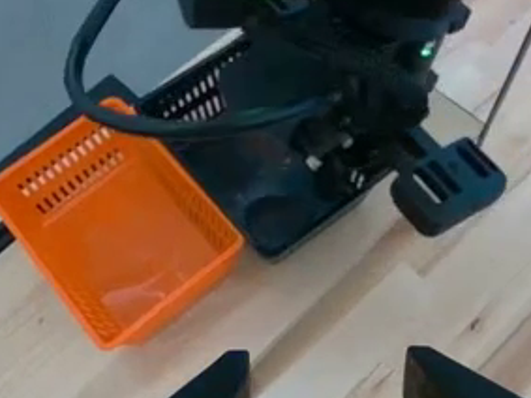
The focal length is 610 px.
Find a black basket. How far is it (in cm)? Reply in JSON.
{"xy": [284, 218], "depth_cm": 48.0}
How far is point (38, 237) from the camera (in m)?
0.451
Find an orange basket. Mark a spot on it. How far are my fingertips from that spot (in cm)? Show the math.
Where the fingertips would meet: pixel (326, 377), depth ≈ 11.0 cm
Orange basket: pixel (117, 226), depth ≈ 47.4 cm
Forward = object depth - fingertip depth = 47.4 - 11.0 = 36.4 cm
Right of the fingertips ≈ -12.9 cm
Down from the fingertips ≈ -5.4 cm
Total distance = √(forward² + right² + down²) = √(36.4² + (-12.9)² + (-5.4)²) = 39.0 cm
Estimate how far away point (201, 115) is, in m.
0.526
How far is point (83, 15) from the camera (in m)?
1.681
